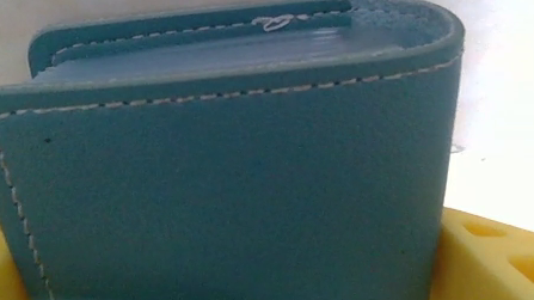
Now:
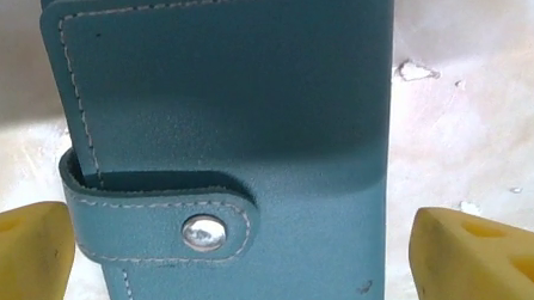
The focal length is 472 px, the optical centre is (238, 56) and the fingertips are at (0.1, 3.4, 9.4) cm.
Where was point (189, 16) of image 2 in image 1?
[181, 117]
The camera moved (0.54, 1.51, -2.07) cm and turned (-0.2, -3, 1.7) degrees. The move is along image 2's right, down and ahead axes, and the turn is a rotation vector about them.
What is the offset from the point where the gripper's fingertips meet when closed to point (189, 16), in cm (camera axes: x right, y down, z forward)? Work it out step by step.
In image 1: (181, 117)
Lens distortion: small
Corrected for the turn = (181, 117) rotated by (0.2, 3, -1.7) degrees = (208, 116)
Shift in y = 116 - 16 = 100 px
Pixels from centre = 116 - 56 = 60 px
Depth = (focal length × move down - pixels from centre × move ahead) / shift = (472 × 1.51 - 60 × (-2.07)) / 100 = (712.72 - (-124.2)) / 100 = 836.92 / 100 = 8.4 cm
Right of the camera = (x - centre x) × depth / focal length = (189 - 238) × 8.4 / 472 = -0.9 cm
Down from the camera = (y - centre y) × depth / focal length = (16 - 56) × 8.4 / 472 = -0.7 cm
Offset = (right, down, depth) - fingertips = (-0.9, -0.7, 8.4) - (0.1, 3.4, 9.4) = (-1.0, -4.1, -1.0) cm
Between the fingers? no
